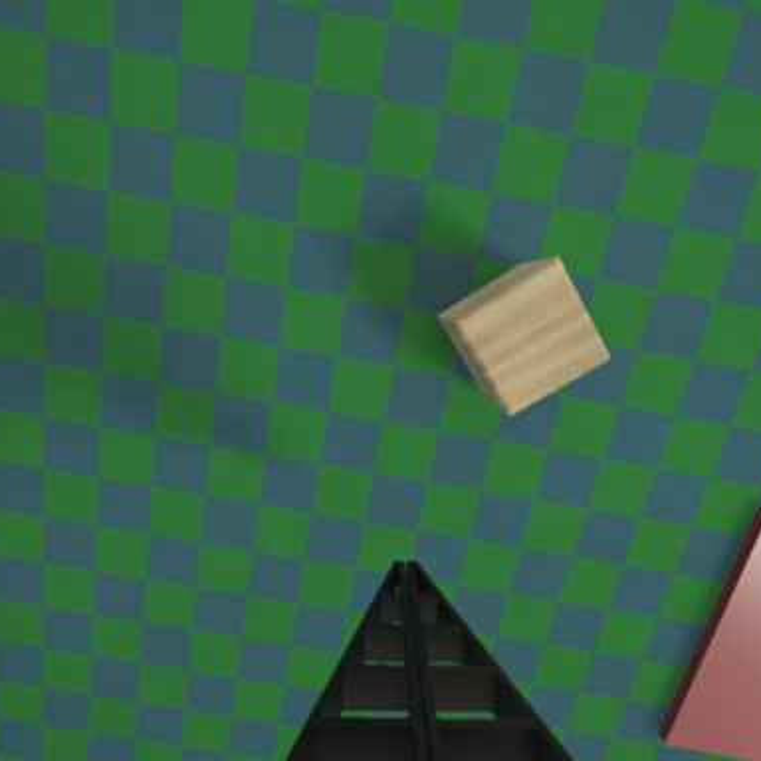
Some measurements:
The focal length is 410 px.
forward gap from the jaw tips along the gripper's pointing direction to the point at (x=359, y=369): 3.6 centimetres
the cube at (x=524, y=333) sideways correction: 3.1 centimetres to the right
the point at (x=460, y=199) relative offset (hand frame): 1.9 centimetres to the right, 10.8 centimetres up, 3.6 centimetres forward
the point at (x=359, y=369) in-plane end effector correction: 1.4 centimetres to the left, 5.3 centimetres up
